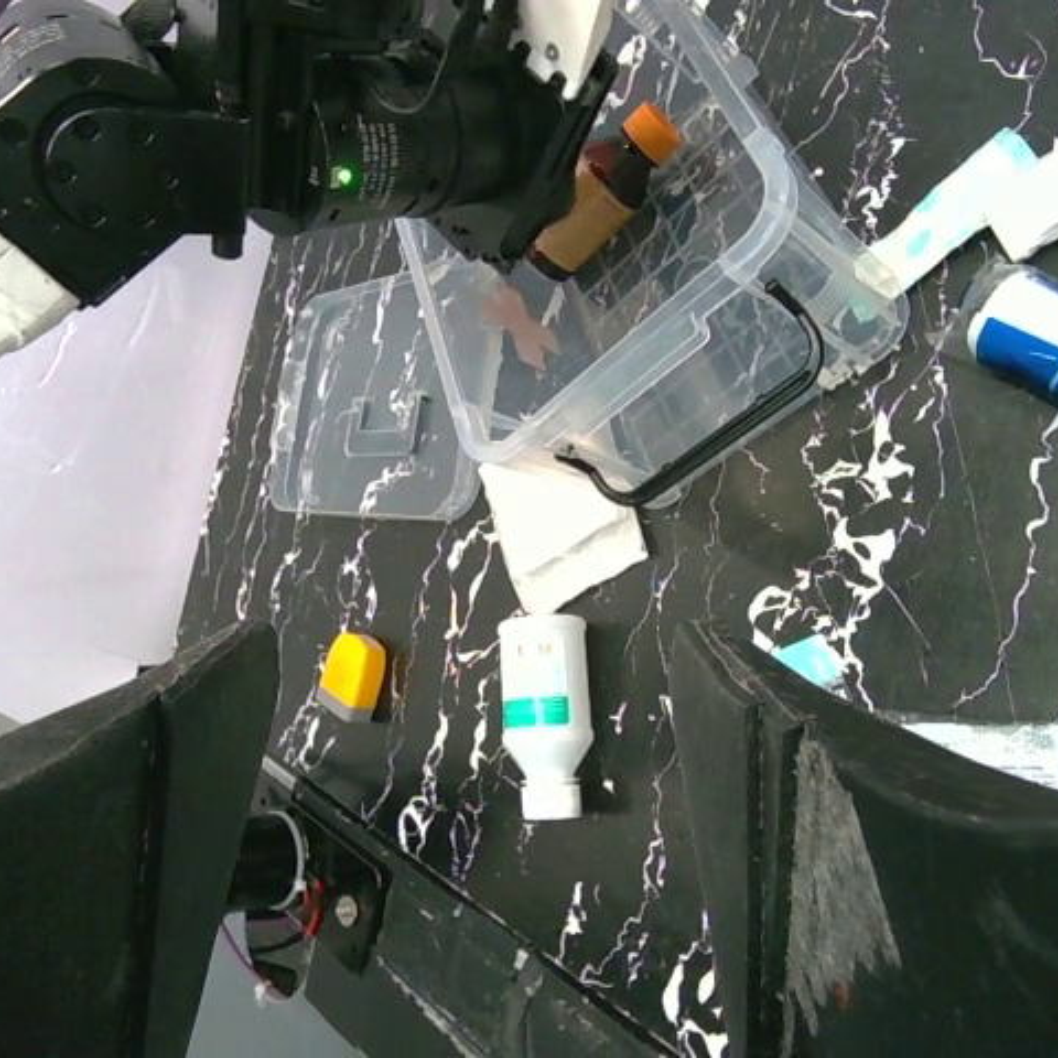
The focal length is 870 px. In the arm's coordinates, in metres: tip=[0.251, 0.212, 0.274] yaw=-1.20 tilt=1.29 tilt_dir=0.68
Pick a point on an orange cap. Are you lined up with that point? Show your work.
Orange cap: pixel (646, 126)
Going straight down, the gripper lands at: (974, 708)
Gap right in the image ≈ -0.101 m
Gap up in the image ≈ 0.297 m
Image right, in the arm's axes = (cos(yaw), sin(yaw)) = (cos(-1.20), sin(-1.20)) = (0.362, -0.932)
Image up, in the arm's axes = (-sin(yaw), cos(yaw)) = (0.932, 0.362)
Move = gap right * image right + gap up * image up = -0.101 * (0.362, -0.932) + 0.297 * (0.932, 0.362) = (0.240, 0.202) m
Goal = tip + move = (0.251, 0.212) + (0.240, 0.202) = (0.491, 0.414) m
Length of the move = sqrt(0.240^2 + 0.202^2) = 0.314 m
Lined up (within 0.02 m)? 0.314 >= 0.02, so no
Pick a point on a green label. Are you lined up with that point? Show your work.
Green label: pixel (521, 710)
Going straight down, the gripper lands at: (974, 708)
Gap right in the image ≈ -0.195 m
Gap up in the image ≈ 0.009 m
Image right, in the arm's axes = (cos(yaw), sin(yaw)) = (cos(-1.20), sin(-1.20)) = (0.362, -0.932)
Image up, in the arm's axes = (-sin(yaw), cos(yaw)) = (0.932, 0.362)
Move = gap right * image right + gap up * image up = -0.195 * (0.362, -0.932) + 0.009 * (0.932, 0.362) = (-0.062, 0.185) m
Goal = tip + move = (0.251, 0.212) + (-0.062, 0.185) = (0.189, 0.397) m
Length of the move = sqrt((-0.062)^2 + 0.185^2) = 0.195 m
Lined up (within 0.02 m)? 0.195 >= 0.02, so no
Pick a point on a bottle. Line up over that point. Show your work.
Bottle: pixel (613, 170)
Going straight down, the gripper lands at: (974, 708)
Gap right in the image ≈ -0.123 m
Gap up in the image ≈ 0.283 m
Image right, in the arm's axes = (cos(yaw), sin(yaw)) = (cos(-1.20), sin(-1.20)) = (0.362, -0.932)
Image up, in the arm's axes = (-sin(yaw), cos(yaw)) = (0.932, 0.362)
Move = gap right * image right + gap up * image up = -0.123 * (0.362, -0.932) + 0.283 * (0.932, 0.362) = (0.219, 0.217) m
Goal = tip + move = (0.251, 0.212) + (0.219, 0.217) = (0.470, 0.429) m
Length of the move = sqrt(0.219^2 + 0.217^2) = 0.308 m
Lined up before moving (within 0.02 m)? 0.308 >= 0.02, so no
